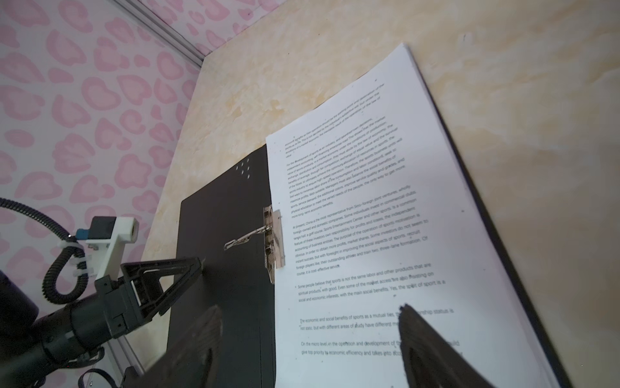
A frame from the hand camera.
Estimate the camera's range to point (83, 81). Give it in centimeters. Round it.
about 51 centimeters
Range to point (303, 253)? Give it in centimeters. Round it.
about 25 centimeters
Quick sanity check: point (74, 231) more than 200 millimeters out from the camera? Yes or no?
yes
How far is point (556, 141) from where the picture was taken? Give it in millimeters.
about 152 millimeters
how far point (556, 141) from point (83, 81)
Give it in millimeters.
about 822 millimeters
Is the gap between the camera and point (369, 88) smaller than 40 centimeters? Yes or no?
yes
